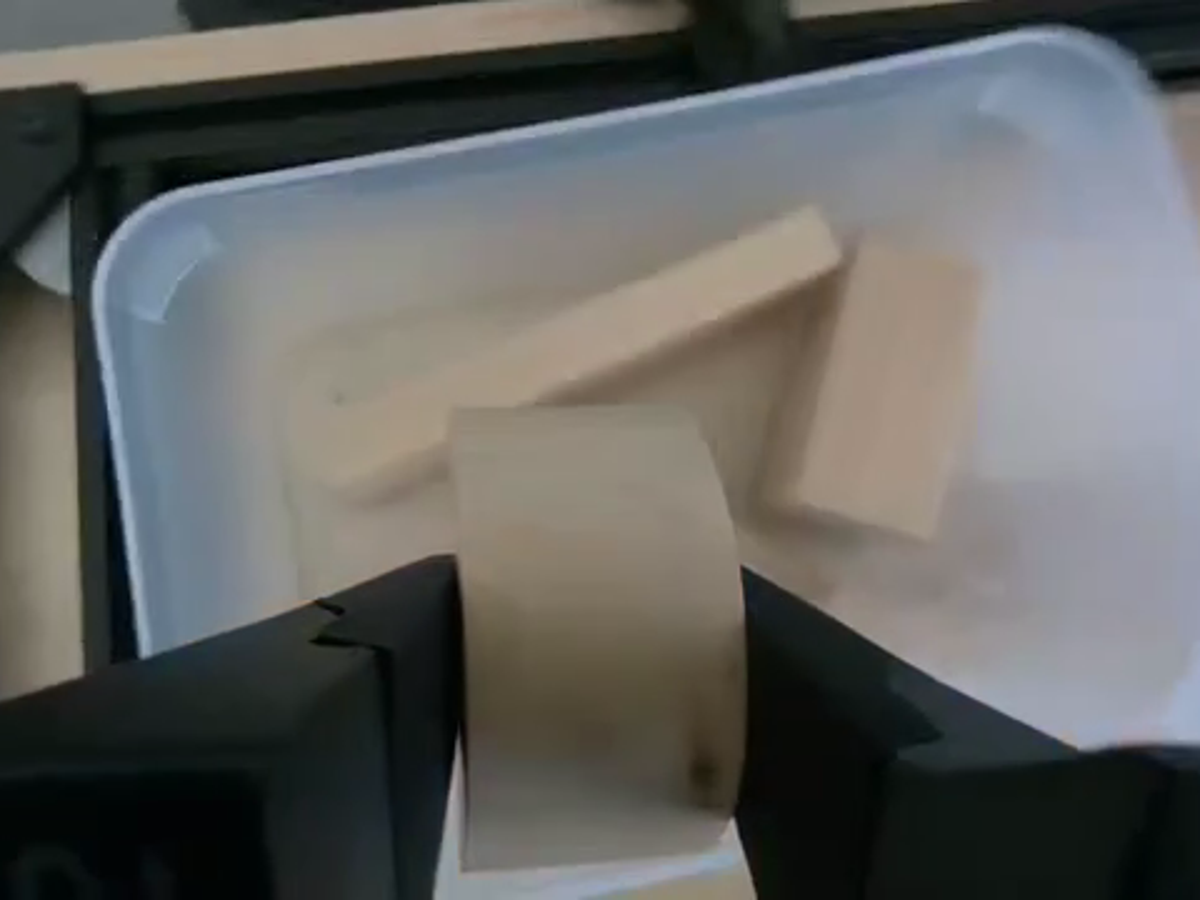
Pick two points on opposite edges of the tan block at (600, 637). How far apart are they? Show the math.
Real size ≈ 2.9 cm
Opposite edges: (464, 641), (744, 633)
Apparent size = √((744 − 464)² + (641 − 633)²) = 280 px
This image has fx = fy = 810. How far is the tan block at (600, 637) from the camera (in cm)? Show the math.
Distance from the camera = focal length × real size ÷ apparent size = 810 × 2.9 ÷ 280 = 8.4 cm
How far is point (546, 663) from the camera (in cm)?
8.2
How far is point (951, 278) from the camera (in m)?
0.175
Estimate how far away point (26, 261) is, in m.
0.193
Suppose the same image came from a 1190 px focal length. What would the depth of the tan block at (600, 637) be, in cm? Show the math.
Distance from the camera = focal length × real size ÷ apparent size = 1190 × 2.9 ÷ 280 = 12.3 cm
